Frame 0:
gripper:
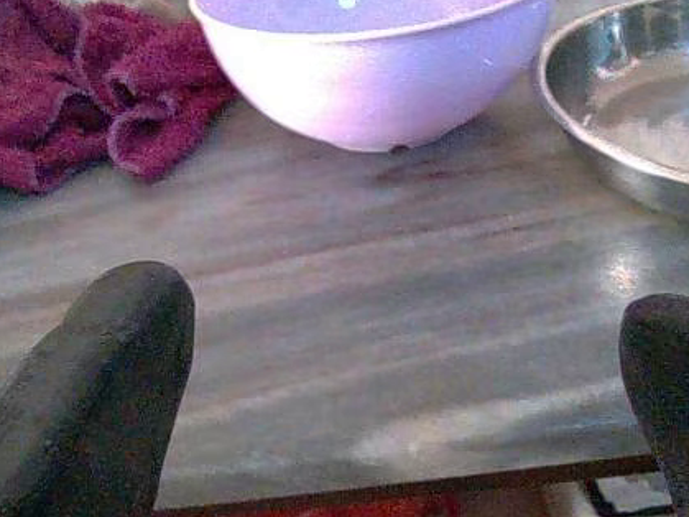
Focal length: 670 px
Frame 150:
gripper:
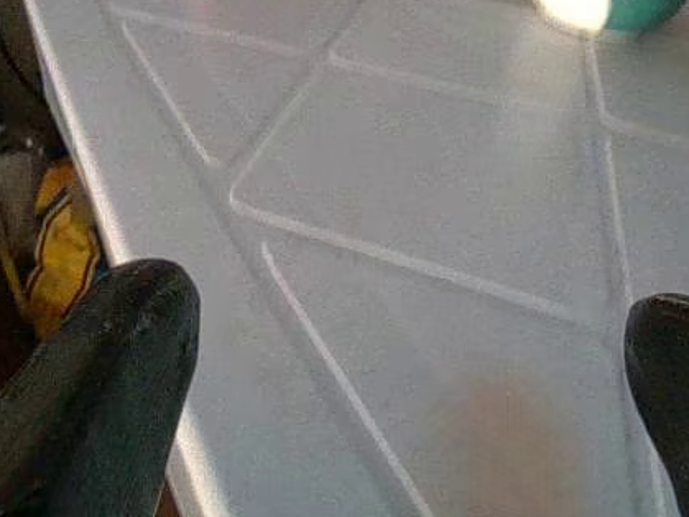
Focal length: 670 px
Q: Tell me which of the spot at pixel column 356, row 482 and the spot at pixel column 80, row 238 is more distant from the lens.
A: The spot at pixel column 80, row 238.
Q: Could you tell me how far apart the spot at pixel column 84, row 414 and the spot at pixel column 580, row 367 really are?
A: 0.113 m.
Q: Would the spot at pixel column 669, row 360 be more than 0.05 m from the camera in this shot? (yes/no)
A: Yes.
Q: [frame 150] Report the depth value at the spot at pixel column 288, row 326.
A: 0.151 m.
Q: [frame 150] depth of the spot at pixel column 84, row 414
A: 0.065 m.
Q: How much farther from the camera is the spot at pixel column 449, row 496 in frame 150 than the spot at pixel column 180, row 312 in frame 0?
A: 0.026 m.
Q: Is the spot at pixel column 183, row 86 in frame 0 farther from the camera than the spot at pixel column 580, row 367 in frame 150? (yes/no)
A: Yes.
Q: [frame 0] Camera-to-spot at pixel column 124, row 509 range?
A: 0.075 m.
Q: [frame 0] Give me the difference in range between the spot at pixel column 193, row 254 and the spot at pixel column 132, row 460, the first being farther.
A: 0.153 m.
